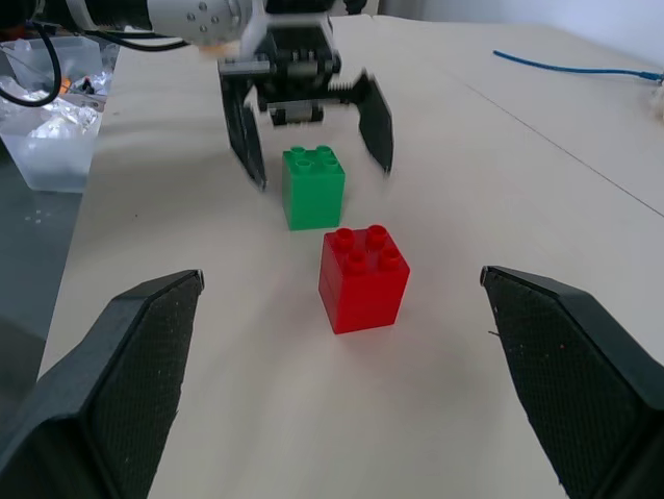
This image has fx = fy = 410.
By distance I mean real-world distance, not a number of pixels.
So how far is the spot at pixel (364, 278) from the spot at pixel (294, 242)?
About 7.8 cm apart.

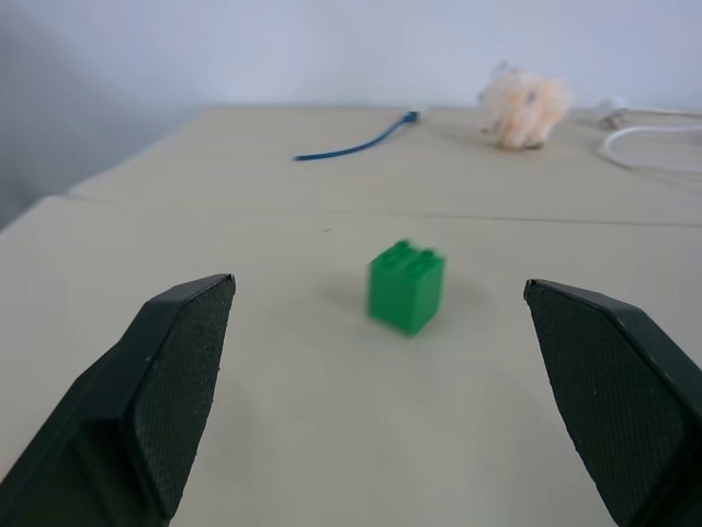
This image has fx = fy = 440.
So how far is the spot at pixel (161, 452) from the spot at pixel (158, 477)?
About 0.3 cm apart.

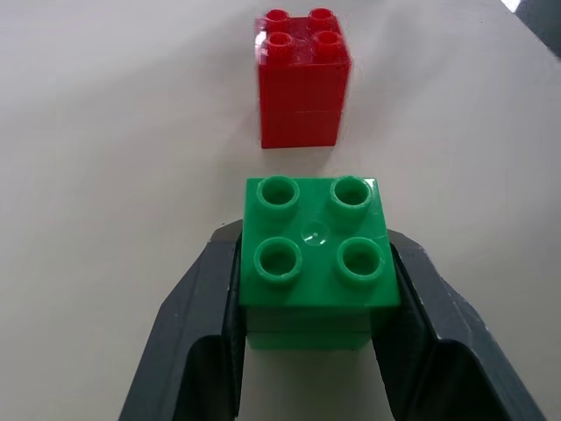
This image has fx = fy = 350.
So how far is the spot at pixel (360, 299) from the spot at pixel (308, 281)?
About 1.0 cm apart.

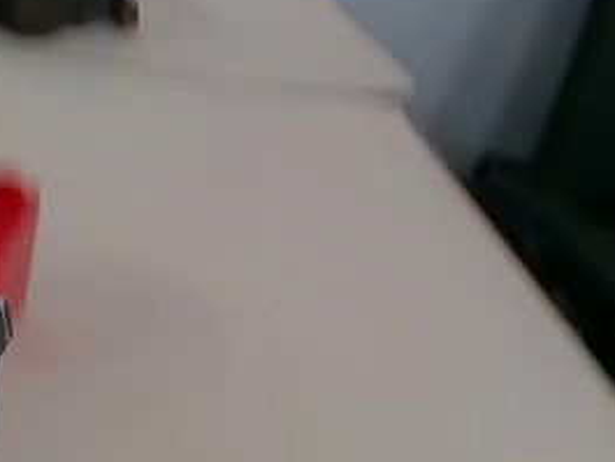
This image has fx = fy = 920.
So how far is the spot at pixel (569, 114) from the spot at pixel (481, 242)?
About 52.7 cm apart.

